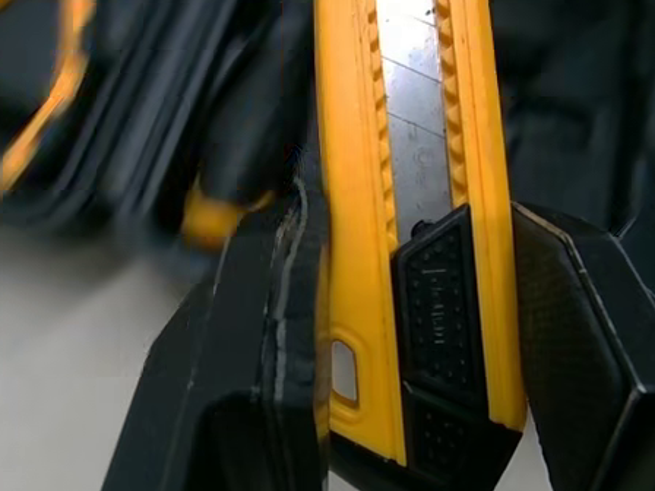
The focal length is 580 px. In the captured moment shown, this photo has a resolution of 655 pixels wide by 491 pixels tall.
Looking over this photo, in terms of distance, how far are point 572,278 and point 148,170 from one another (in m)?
0.122

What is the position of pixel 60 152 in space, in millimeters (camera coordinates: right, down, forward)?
(-73, -26, 165)

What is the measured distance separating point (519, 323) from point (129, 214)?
0.108 m

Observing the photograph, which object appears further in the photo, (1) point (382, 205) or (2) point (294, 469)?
(1) point (382, 205)

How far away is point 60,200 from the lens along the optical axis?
0.159 metres

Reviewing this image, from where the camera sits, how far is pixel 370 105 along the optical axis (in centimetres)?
9.5

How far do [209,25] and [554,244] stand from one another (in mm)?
135

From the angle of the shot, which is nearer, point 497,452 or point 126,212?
point 497,452

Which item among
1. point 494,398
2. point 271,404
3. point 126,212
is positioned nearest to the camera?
point 271,404

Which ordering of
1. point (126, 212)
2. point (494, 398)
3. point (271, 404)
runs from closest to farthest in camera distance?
point (271, 404) < point (494, 398) < point (126, 212)

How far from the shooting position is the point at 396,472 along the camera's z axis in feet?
0.296

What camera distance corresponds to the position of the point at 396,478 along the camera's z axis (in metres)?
0.090

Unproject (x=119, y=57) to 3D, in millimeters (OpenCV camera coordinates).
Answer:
(-60, -55, 173)

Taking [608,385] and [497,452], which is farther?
[497,452]

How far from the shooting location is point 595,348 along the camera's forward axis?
0.197ft

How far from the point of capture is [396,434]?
0.291 ft

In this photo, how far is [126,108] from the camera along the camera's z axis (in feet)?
0.558

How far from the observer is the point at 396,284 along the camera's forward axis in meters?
0.089

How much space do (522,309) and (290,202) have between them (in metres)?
0.039

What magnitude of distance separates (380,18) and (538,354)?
62 millimetres

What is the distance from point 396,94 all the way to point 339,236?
2.6 cm

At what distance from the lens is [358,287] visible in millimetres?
90

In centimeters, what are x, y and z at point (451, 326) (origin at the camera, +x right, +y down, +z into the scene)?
(1.9, 1.2, 8.6)
